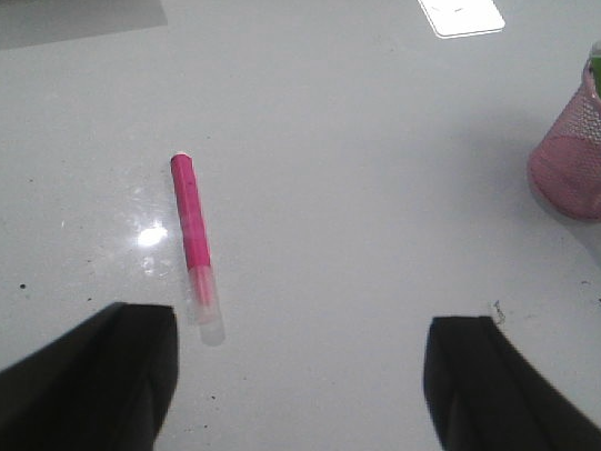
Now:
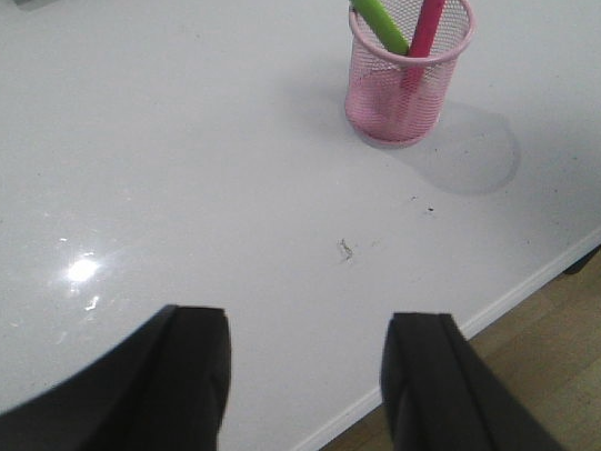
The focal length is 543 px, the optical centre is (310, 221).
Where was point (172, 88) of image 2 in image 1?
[354, 93]
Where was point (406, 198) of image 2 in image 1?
[575, 279]
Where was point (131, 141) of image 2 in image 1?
[302, 133]
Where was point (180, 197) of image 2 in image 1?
[337, 202]
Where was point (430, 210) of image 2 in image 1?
[600, 301]
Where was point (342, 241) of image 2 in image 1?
[496, 303]
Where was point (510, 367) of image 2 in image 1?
out of view
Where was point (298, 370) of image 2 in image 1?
[419, 425]
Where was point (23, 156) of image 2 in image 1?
[198, 115]
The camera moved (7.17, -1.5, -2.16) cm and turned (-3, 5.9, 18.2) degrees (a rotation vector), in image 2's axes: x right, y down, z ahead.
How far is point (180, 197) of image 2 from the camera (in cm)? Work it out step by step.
Match in image 1: (337, 202)
Lens distortion: small
With the camera's turn undone = (337, 202) rotated by (3, -5.9, -18.2) degrees = (270, 175)
Disparity in x = 270 - 180 = 90 px
Pixels from centre = 270 - 310 = -40 px
Depth = (focal length · move right - pixels from centre · move ahead) / disparity = (543 · 7.17 - (-40) · (-2.16)) / 90 = (3893.31 - 86.4) / 90 = 3806.91 / 90 = 42.3 cm
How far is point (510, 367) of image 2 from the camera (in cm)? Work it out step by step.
Match in image 1: out of view, so can't triangulate
Depth ≈ 113.1 cm
